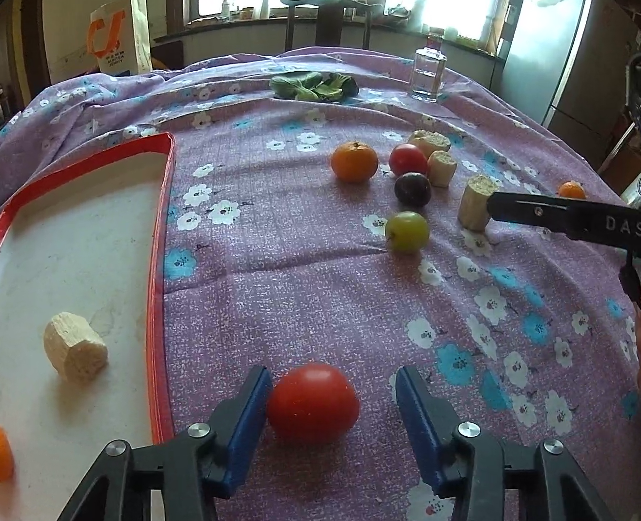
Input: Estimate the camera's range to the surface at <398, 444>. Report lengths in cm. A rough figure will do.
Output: 11
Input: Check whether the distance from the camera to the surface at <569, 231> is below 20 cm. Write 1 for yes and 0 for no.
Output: 1
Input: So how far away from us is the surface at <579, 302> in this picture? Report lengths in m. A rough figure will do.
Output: 0.16
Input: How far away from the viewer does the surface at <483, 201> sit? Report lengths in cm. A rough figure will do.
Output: 18
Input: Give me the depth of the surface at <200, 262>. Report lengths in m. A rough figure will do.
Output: 0.17
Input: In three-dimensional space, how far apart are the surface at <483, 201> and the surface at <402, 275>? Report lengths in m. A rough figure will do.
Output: 0.09
